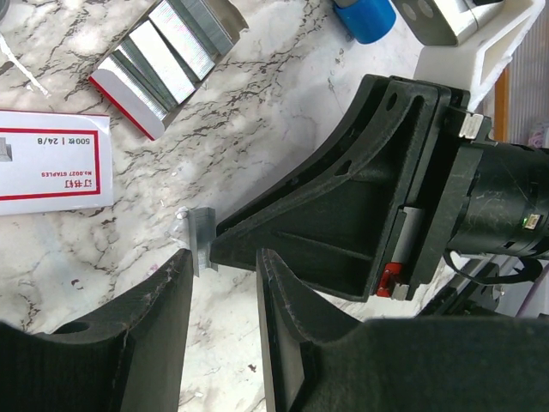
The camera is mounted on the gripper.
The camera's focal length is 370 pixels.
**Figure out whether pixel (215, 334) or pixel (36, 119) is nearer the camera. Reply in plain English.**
The closer one is pixel (36, 119).

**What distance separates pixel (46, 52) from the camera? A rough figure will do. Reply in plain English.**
Pixel (46, 52) sits about 0.14 meters away.

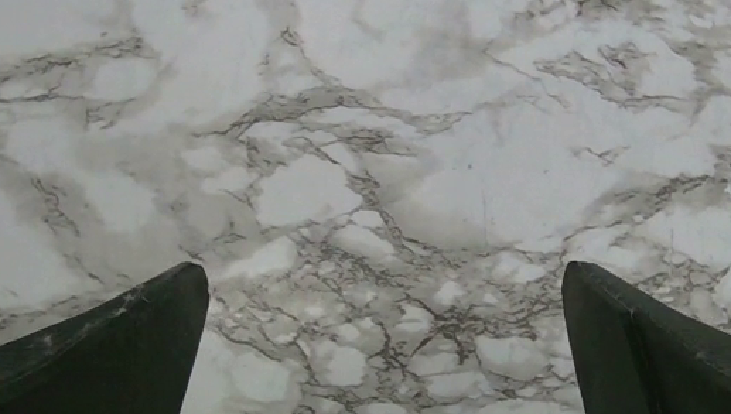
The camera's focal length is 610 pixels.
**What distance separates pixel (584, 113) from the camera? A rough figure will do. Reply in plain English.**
Pixel (584, 113) sits about 0.36 meters away.

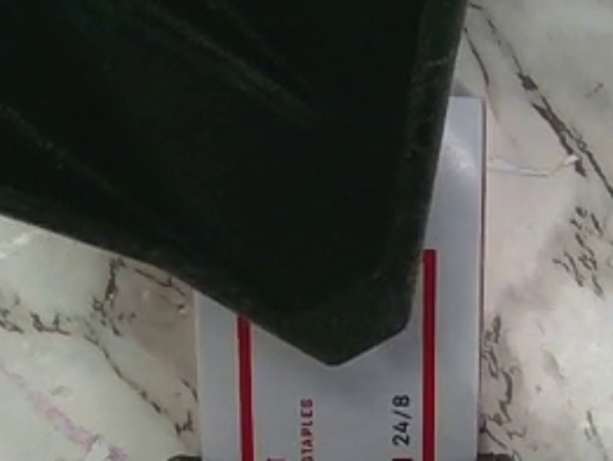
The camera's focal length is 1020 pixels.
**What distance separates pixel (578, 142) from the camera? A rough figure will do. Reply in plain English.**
Pixel (578, 142) sits about 0.15 meters away.

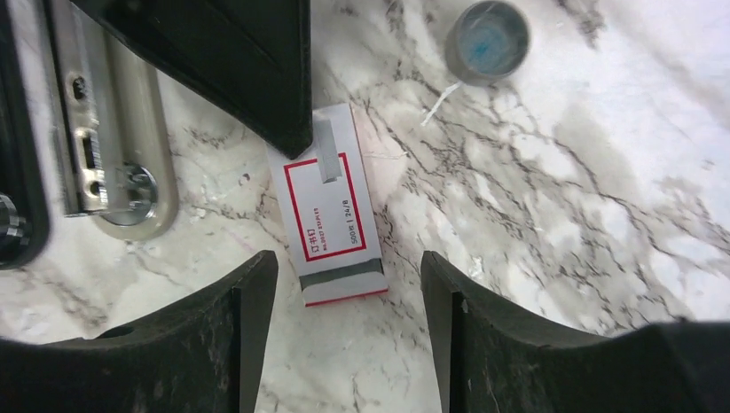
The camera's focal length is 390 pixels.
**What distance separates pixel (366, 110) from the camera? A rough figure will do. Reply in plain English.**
Pixel (366, 110) sits about 0.17 meters away.

